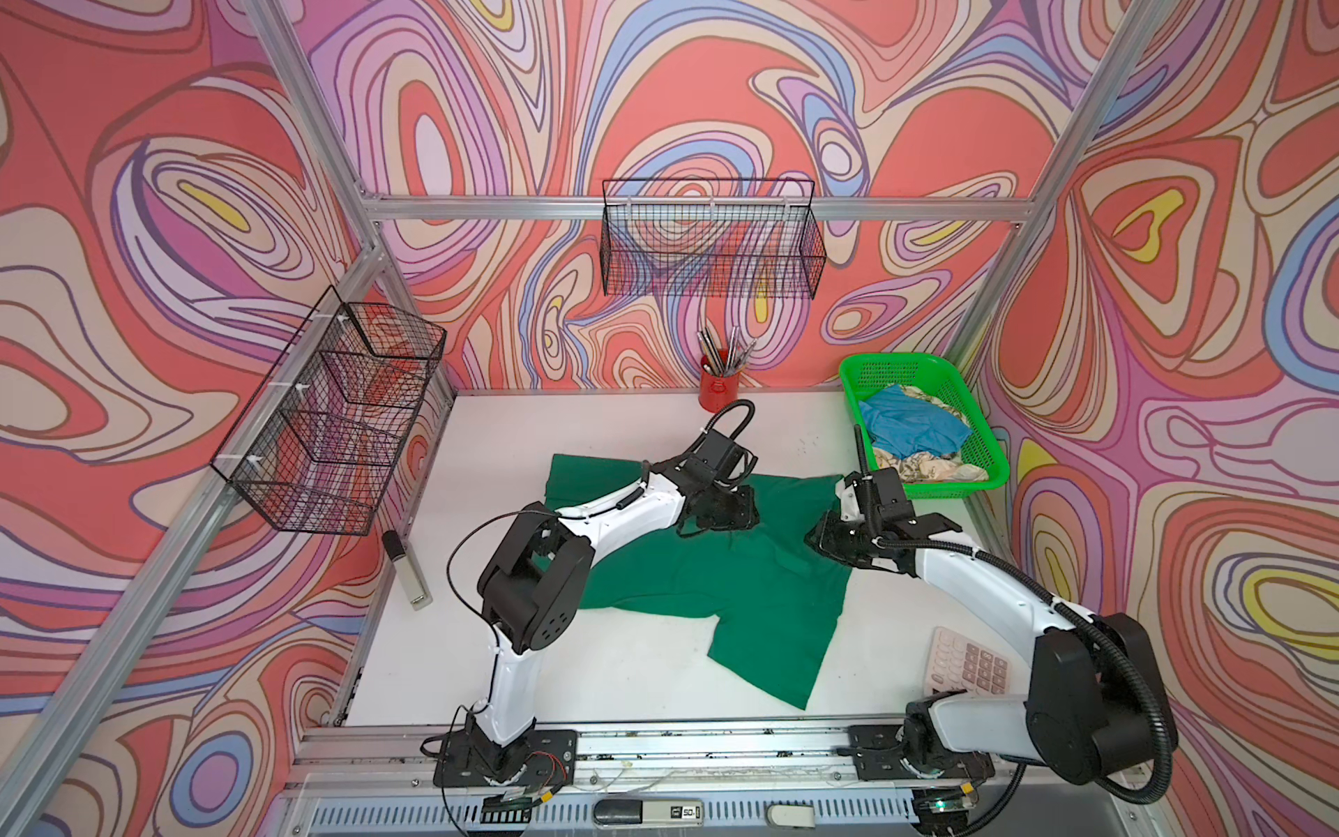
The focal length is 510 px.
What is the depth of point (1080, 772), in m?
0.42
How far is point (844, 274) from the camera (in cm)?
105.4
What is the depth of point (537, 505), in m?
0.54
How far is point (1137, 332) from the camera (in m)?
0.74
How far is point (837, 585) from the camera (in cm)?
91.5
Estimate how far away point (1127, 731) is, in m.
0.42
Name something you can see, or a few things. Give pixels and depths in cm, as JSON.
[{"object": "teal blue t shirt", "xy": [899, 423], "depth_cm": 111.0}, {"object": "metal utensils in cup", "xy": [721, 362], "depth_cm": 117.6}]
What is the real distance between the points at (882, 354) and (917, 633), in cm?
64.1
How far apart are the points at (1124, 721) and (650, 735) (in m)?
0.58
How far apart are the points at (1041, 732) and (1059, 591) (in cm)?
56.1
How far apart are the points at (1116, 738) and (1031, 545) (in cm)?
62.3
